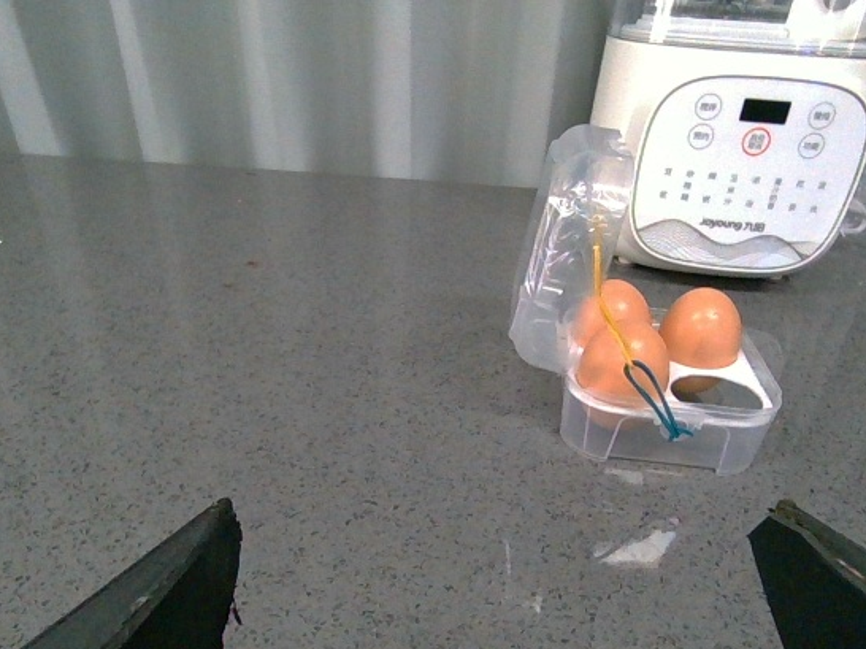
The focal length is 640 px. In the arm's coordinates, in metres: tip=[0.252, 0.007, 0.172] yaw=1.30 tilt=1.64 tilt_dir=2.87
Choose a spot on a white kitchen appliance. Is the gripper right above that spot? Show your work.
White kitchen appliance: pixel (743, 135)
Going straight down, the gripper lands: below the picture
Gap right in the picture ≈ 0.201 m
Gap up in the picture ≈ 0.386 m
Picture right, in the arm's axes = (cos(yaw), sin(yaw)) = (cos(1.30), sin(1.30)) = (0.267, 0.964)
Picture up, in the arm's axes = (-sin(yaw), cos(yaw)) = (-0.964, 0.267)
Move = gap right · picture right + gap up · picture up = 0.201 · (0.267, 0.964) + 0.386 · (-0.964, 0.267) = (-0.318, 0.297) m
New position = tip + move = (0.252, 0.007) + (-0.318, 0.297) = (-0.066, 0.304) m
Distance to move = √((-0.318)² + 0.297²) = 0.435 m
Lined up (within 0.02 m)? 0.435 ≥ 0.02, so no
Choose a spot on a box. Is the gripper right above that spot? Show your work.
Box: pixel (678, 445)
Going straight down, the gripper lands: below the picture
Gap right in the picture ≈ 0.106 m
Gap up in the picture ≈ 0.175 m
Picture right, in the arm's axes = (cos(yaw), sin(yaw)) = (cos(1.30), sin(1.30)) = (0.267, 0.964)
Picture up, in the arm's axes = (-sin(yaw), cos(yaw)) = (-0.964, 0.267)
Move = gap right · picture right + gap up · picture up = 0.106 · (0.267, 0.964) + 0.175 · (-0.964, 0.267) = (-0.140, 0.149) m
New position = tip + move = (0.252, 0.007) + (-0.140, 0.149) = (0.112, 0.156) m
Distance to move = √((-0.140)² + 0.149²) = 0.204 m
Lined up (within 0.02 m)? 0.204 ≥ 0.02, so no
